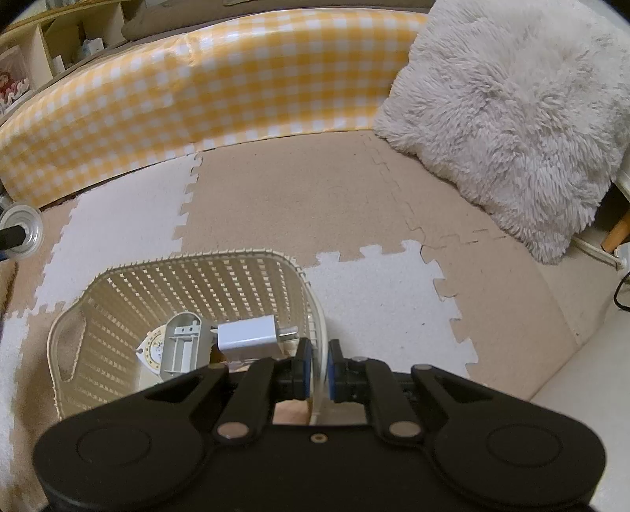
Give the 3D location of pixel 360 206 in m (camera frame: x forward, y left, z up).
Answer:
(0.359, -0.048, 0.084)

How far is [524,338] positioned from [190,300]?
0.322 metres

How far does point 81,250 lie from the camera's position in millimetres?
349

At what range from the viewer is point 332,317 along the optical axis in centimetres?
27.2

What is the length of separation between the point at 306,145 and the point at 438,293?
32.3 cm

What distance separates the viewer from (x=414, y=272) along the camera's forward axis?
29.8 centimetres

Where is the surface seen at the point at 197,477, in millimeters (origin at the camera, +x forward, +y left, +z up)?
(39, 22, -36)

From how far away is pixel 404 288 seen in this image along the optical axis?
0.287 meters

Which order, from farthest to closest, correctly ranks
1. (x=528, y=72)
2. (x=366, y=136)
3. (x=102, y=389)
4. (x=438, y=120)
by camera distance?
(x=366, y=136) → (x=438, y=120) → (x=528, y=72) → (x=102, y=389)

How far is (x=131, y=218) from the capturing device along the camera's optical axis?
0.379m

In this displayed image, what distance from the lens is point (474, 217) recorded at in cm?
34.1

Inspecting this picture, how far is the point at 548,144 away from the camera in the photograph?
0.225 meters

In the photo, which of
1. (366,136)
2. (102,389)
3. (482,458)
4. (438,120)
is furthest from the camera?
(366,136)

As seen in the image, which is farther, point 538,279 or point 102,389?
point 538,279

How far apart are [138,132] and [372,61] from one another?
1.343ft

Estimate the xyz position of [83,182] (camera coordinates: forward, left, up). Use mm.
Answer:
(433, 491, 189)

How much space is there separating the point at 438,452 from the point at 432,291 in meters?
0.255

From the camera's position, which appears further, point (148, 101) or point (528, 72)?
point (148, 101)

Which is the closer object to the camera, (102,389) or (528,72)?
(102,389)

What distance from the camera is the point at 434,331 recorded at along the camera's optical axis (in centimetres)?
25.8

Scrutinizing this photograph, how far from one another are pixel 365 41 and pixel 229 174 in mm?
298

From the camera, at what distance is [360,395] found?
3.59 inches

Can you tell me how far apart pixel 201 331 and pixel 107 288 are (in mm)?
94
